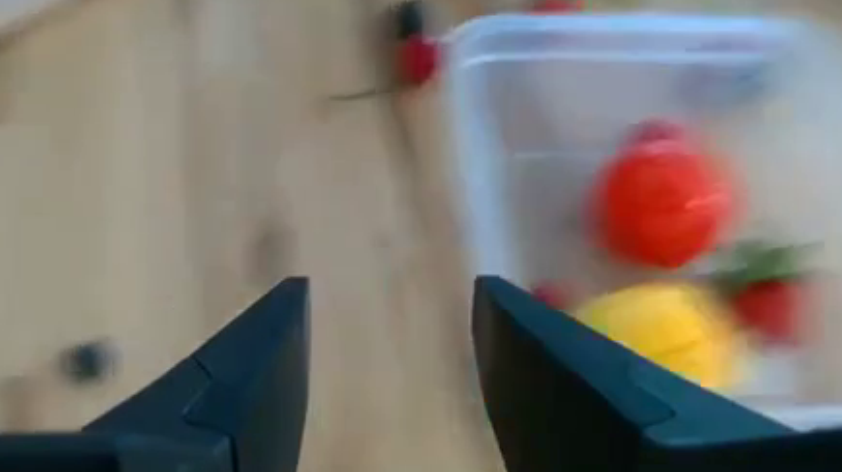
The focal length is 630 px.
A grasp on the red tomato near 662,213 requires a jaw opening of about 0.053 meters.
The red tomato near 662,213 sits 0.256 meters from the camera.
